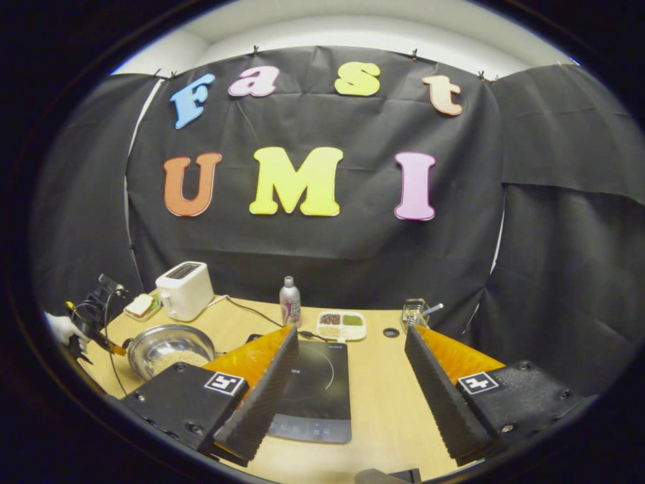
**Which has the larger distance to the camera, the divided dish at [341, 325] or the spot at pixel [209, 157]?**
The spot at pixel [209, 157] is more distant.

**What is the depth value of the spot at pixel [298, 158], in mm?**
Somewhere near 795 mm.

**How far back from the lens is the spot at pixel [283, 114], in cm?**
I'd say 75.5 cm.

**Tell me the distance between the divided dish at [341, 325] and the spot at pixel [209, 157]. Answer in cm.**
Close to 90.6 cm.

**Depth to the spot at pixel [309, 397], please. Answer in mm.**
Approximately 334 mm.

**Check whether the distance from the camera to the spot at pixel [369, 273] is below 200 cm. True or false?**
True.

